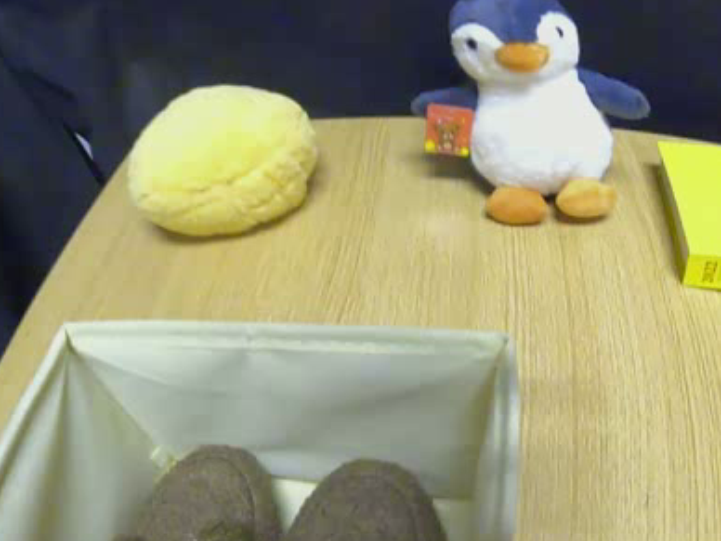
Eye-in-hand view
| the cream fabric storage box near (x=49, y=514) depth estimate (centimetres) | 22 |
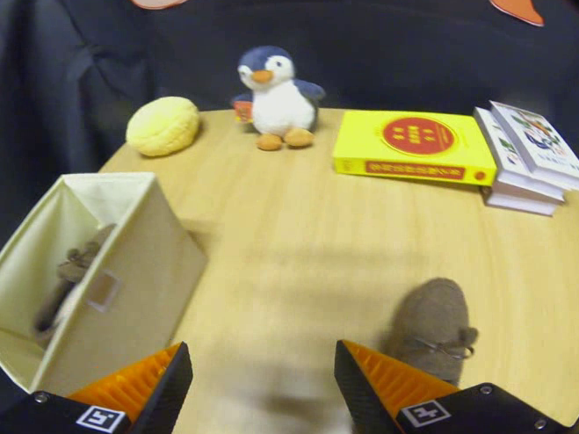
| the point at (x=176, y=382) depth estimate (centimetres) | 10 |
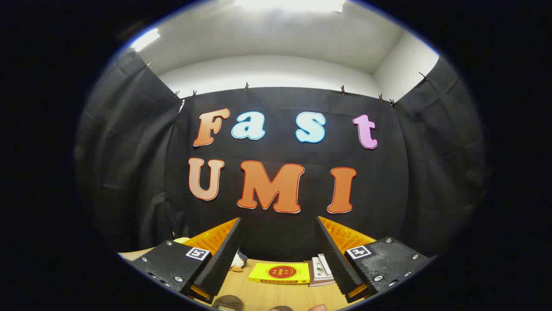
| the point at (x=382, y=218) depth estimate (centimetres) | 64 |
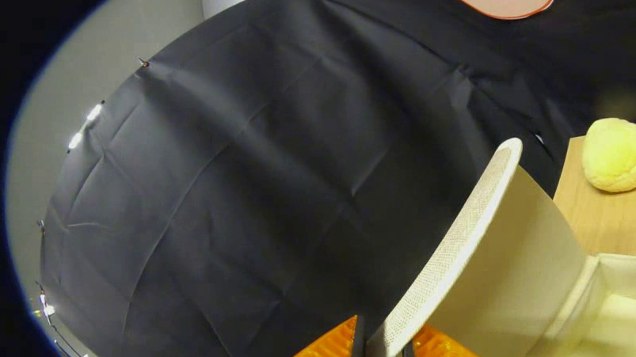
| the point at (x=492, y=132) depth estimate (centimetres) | 76 |
